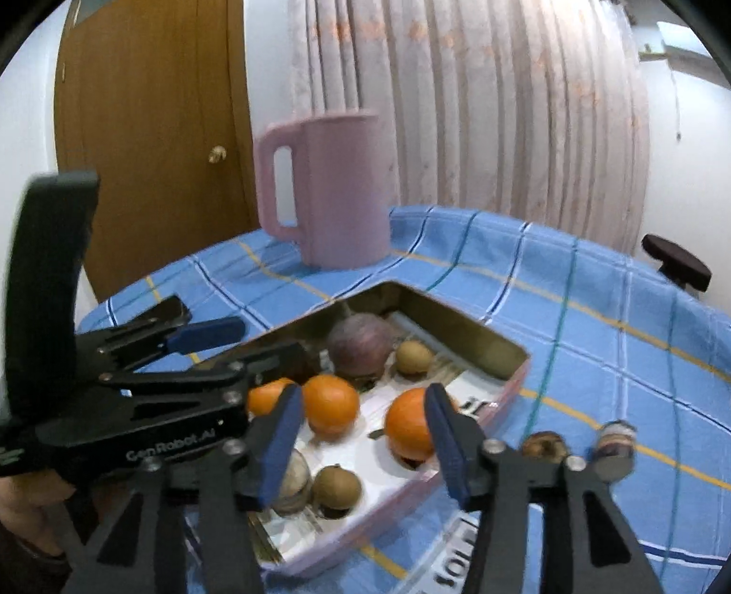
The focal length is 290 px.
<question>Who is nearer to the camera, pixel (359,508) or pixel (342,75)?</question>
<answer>pixel (359,508)</answer>
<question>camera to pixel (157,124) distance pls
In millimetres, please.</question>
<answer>666</answer>
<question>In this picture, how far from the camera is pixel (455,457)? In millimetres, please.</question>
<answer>75</answer>
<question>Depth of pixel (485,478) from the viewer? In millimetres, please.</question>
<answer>64</answer>
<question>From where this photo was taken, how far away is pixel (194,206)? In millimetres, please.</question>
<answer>875</answer>
